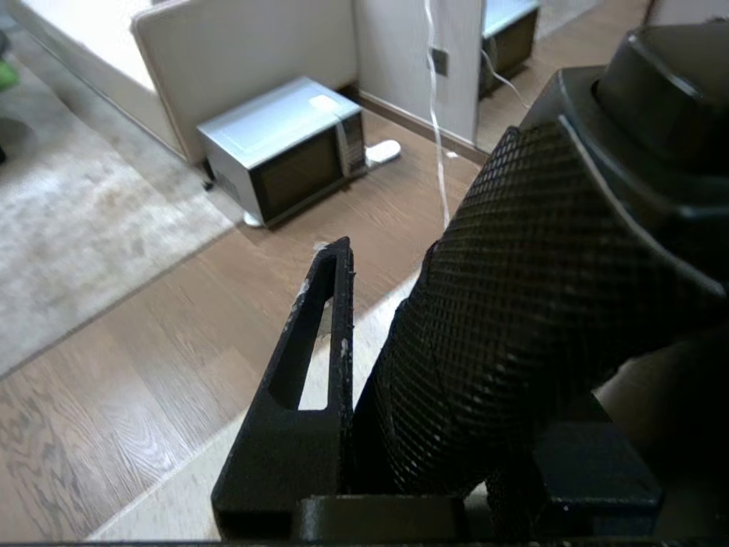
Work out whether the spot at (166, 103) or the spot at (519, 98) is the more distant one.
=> the spot at (519, 98)
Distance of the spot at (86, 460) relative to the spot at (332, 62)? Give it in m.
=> approx. 1.67 m
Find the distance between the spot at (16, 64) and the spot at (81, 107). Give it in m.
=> approx. 0.87 m
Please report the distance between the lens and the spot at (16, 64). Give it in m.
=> approx. 3.00 m
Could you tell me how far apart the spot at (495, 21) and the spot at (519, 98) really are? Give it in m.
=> approx. 0.34 m
